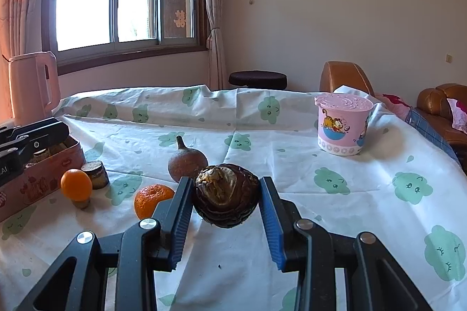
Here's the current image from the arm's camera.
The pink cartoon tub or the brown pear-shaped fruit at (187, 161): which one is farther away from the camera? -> pink cartoon tub
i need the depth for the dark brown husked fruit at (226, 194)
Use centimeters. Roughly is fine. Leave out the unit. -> 11
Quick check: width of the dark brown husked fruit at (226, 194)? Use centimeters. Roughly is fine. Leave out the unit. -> 3
